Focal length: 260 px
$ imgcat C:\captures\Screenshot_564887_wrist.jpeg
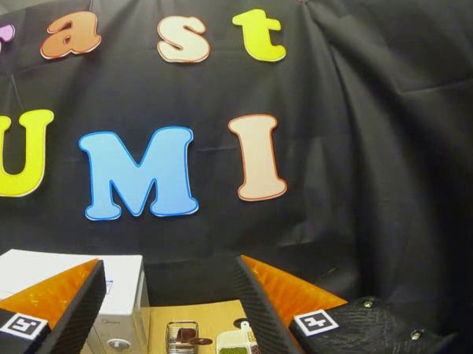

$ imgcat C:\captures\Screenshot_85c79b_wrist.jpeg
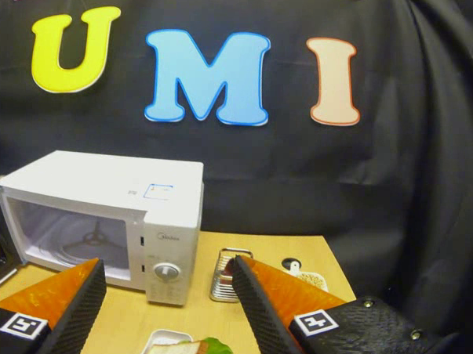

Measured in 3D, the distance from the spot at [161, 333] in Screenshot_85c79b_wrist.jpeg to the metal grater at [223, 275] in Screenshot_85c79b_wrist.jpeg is 17.8 centimeters.
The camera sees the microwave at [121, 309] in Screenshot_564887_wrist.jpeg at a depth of 34.5 centimeters.
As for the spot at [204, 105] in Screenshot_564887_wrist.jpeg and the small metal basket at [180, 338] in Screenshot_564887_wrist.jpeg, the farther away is the spot at [204, 105] in Screenshot_564887_wrist.jpeg.
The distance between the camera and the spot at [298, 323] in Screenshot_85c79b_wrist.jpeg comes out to 7.8 centimeters.
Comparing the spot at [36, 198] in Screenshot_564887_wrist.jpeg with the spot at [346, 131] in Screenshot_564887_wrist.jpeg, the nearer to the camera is the spot at [36, 198] in Screenshot_564887_wrist.jpeg.
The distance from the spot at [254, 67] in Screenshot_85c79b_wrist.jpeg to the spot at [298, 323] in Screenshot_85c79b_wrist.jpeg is 68.4 centimeters.
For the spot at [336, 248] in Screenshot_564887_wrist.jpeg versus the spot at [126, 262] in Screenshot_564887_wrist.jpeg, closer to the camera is the spot at [126, 262] in Screenshot_564887_wrist.jpeg.
